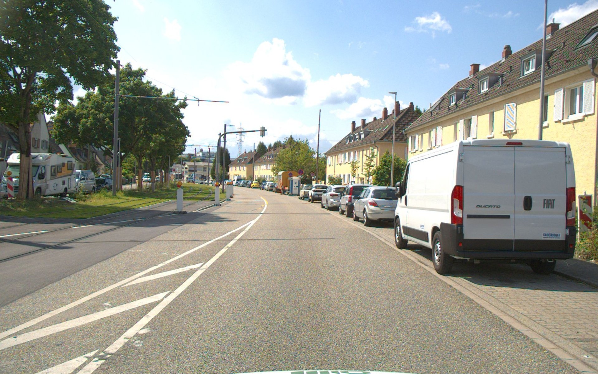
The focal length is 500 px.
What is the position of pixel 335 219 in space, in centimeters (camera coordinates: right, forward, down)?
(134, 2096, 143)

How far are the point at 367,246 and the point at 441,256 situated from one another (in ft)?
10.7

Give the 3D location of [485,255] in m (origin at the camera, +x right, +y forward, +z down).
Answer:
(3.24, 8.99, 1.22)

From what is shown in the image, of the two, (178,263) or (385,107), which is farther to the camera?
(385,107)

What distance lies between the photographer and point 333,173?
79120mm

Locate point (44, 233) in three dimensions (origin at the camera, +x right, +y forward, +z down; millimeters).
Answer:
(-7282, 14134, 1319)

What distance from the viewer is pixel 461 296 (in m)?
6.87

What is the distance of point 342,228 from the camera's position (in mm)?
16838

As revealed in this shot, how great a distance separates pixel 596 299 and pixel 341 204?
1946 cm

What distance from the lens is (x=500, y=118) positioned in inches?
1089

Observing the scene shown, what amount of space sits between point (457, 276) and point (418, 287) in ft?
4.67

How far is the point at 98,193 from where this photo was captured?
116ft

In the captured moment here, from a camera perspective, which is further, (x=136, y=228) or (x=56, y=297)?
(x=136, y=228)

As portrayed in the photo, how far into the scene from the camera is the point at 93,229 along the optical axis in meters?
15.7

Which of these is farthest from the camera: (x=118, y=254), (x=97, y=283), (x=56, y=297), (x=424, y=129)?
(x=424, y=129)

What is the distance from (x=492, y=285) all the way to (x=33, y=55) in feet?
70.2

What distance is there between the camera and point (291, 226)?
1758 cm

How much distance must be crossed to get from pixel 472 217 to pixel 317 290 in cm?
288

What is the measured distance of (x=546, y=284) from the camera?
7700 mm

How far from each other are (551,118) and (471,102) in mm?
9675

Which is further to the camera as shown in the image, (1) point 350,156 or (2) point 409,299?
(1) point 350,156

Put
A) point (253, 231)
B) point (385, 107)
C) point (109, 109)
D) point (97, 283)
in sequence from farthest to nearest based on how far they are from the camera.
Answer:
point (385, 107), point (109, 109), point (253, 231), point (97, 283)

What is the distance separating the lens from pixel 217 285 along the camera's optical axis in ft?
24.0
